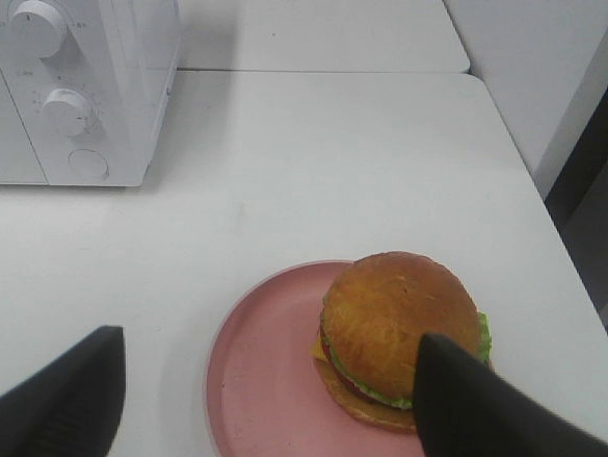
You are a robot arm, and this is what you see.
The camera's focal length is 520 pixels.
If rows were numbered upward starting from the bottom edge, which of the burger or the round button seen at (86, 161) would be in a higher-numbered row?
The round button
First claim: the round button seen at (86, 161) is not nearer the camera than the burger. Second claim: the burger is not nearer the camera than the round button seen at (86, 161). Which is mistaken, the second claim or the first claim?
The second claim
A vertical line starts at the photo's centre and slides sideways. To cross the round button seen at (86, 161) before reaching a side edge, which way should it slide, left or right?
Left
Scanning the camera image from right to left, does the burger show up earlier than the gripper?
Yes
If the burger slides left in the image, does the sideways gap between it and the round button seen at (86, 161) get smaller?
Yes
If the burger is ranked as less distant from the camera than the round button seen at (86, 161), is that ranking wrong or correct?
Correct
